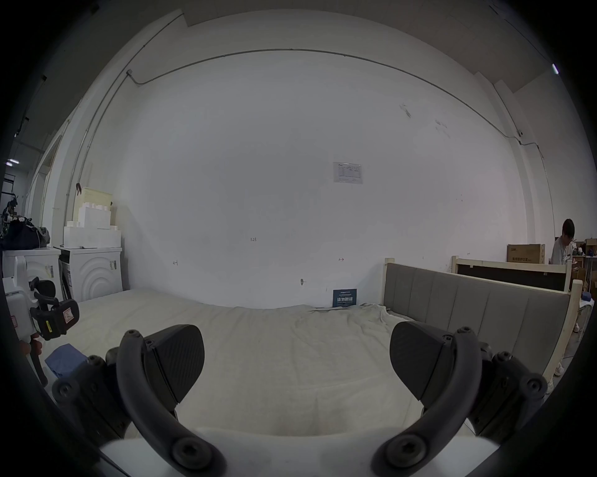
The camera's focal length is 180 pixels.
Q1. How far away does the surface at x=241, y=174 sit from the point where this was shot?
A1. approx. 119.2 cm

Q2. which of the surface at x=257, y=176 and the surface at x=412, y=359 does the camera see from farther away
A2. the surface at x=257, y=176

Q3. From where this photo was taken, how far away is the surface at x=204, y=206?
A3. approx. 117.3 cm

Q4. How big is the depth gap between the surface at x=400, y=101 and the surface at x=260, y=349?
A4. approx. 67.5 cm

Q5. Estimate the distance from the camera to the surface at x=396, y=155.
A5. approx. 125.2 cm

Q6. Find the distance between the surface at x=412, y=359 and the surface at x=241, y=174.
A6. approx. 133.7 cm

